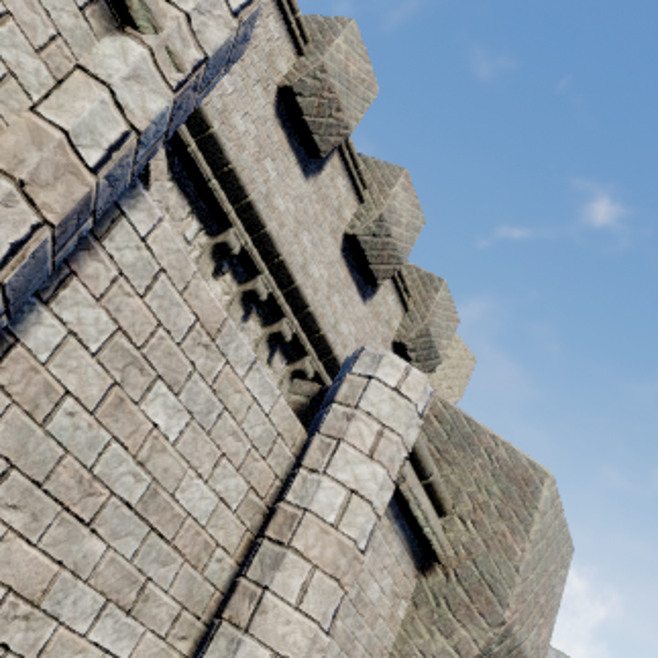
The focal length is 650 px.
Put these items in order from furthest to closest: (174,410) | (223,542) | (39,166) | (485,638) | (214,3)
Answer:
(485,638) → (223,542) → (174,410) → (214,3) → (39,166)

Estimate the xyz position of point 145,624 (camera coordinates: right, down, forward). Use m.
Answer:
(-0.96, 1.51, 3.40)

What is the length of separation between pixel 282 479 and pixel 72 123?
2.87 meters

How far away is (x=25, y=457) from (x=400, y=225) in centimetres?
1013

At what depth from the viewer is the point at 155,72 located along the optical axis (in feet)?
7.36

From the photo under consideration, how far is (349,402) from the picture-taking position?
14.5ft

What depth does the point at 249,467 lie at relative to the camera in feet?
13.0

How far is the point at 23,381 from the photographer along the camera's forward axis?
2.56 meters

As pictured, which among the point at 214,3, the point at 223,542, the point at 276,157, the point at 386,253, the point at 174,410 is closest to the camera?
the point at 214,3

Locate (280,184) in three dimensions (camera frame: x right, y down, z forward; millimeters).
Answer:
(-777, -2227, 9784)

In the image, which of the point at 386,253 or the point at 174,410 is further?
the point at 386,253

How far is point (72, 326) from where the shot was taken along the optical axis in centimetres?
272

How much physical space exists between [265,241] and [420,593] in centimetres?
579

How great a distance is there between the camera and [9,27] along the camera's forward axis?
1.83 meters

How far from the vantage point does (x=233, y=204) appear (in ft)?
29.9

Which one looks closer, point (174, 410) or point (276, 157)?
point (174, 410)

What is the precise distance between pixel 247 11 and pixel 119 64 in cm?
74

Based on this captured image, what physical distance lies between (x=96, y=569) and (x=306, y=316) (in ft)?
26.3

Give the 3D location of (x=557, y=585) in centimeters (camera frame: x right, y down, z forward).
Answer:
(184, 210, 603)

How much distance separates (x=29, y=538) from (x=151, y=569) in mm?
828

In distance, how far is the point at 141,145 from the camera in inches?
91.2

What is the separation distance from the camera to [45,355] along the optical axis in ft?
8.63

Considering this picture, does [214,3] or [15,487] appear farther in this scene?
[15,487]
